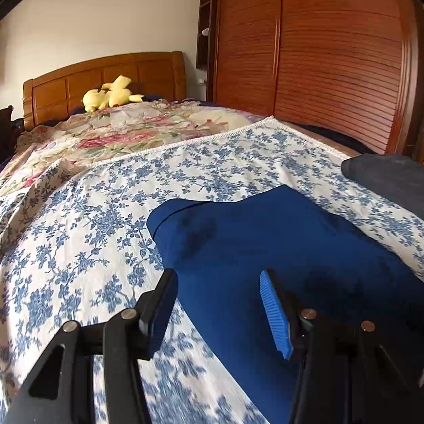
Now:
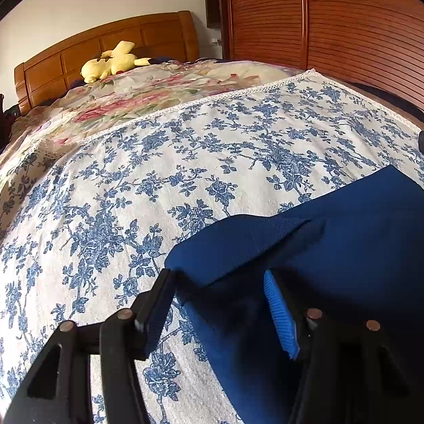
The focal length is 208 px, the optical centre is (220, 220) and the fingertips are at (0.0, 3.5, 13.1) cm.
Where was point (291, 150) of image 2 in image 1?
[228, 181]
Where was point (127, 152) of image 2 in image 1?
[125, 177]
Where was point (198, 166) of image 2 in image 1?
[169, 189]
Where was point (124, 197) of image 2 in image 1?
[124, 203]
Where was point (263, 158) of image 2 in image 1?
[208, 185]
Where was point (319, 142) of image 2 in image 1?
[250, 175]
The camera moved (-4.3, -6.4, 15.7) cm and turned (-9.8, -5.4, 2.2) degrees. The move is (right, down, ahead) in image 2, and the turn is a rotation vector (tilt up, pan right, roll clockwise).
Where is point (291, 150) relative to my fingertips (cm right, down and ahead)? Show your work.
In image 1: (228, 181)
Lens distortion: too large to triangulate
Depth by eye ≈ 25.5 cm
Right of the camera ≈ 9.4 cm
Down from the camera ≈ -9.3 cm
Offset = (right, down, depth) − fingertips = (9.4, -9.3, 25.5) − (0.0, 3.5, 13.1) = (9.4, -12.8, 12.4) cm
If I closed now, would that point be between the fingertips? no
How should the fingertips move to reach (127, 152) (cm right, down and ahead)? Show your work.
In image 1: (125, 177)
Lens distortion: too large to triangulate
Depth by eye ≈ 29.1 cm
Right of the camera ≈ -14.7 cm
Down from the camera ≈ -10.7 cm
Offset = (right, down, depth) − fingertips = (-14.7, -10.7, 29.1) − (0.0, 3.5, 13.1) = (-14.7, -14.2, 16.0) cm
If I closed now, would that point be between the fingertips? no
